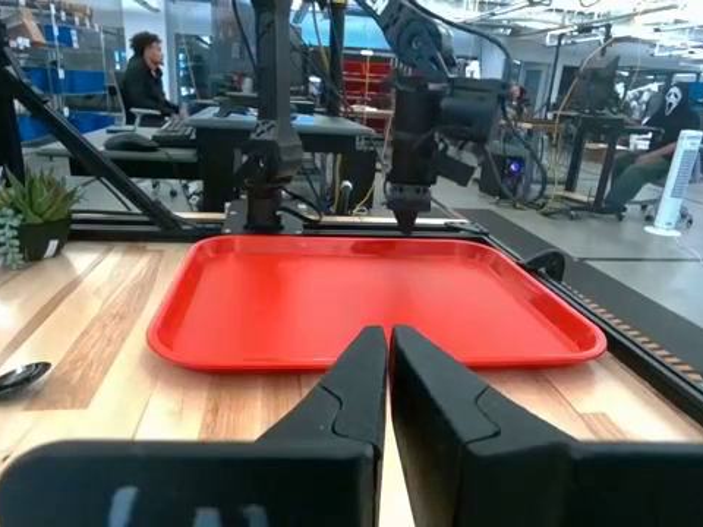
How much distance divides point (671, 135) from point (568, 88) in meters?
1.063

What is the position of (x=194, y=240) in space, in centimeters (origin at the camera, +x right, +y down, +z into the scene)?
(-24.2, -3.5, 72.5)

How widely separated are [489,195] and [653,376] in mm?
4895

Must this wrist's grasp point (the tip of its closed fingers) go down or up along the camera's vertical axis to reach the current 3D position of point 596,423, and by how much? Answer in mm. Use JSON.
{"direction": "down", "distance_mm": 110}

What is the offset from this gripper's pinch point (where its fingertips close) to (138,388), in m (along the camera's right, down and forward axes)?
(-0.182, 0.082, 0.273)

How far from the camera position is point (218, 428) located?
0.344 metres

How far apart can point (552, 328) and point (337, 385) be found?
1.664 feet

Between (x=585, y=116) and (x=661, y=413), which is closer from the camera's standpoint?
(x=661, y=413)

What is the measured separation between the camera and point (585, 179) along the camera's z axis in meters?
4.774

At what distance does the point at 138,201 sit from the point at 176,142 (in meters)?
0.533

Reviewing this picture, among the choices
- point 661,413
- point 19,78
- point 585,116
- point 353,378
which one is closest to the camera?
point 353,378

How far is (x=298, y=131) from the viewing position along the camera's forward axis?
3.736 feet

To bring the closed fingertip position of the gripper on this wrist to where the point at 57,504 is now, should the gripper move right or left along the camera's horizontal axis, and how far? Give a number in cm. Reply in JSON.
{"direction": "left", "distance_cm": 3.1}

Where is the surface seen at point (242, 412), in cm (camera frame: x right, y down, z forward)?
(-8.4, 11.5, 36.4)

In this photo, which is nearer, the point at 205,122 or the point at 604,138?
the point at 205,122

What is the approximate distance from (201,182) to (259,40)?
54.4cm

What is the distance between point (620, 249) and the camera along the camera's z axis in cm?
371.9

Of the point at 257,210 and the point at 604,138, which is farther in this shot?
the point at 604,138

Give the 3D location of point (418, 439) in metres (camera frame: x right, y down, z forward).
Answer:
(0.011, 0.030, 0.081)

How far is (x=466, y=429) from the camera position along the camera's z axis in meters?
0.062

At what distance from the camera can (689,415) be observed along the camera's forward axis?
0.404m

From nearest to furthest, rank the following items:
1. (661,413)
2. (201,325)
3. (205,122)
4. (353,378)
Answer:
(353,378), (661,413), (201,325), (205,122)

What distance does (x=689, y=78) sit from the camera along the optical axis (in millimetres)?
4741

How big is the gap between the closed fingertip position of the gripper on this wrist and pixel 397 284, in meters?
0.518

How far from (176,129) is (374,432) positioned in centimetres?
132.2

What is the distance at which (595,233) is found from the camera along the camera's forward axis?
4127mm

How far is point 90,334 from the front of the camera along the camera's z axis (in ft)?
1.493
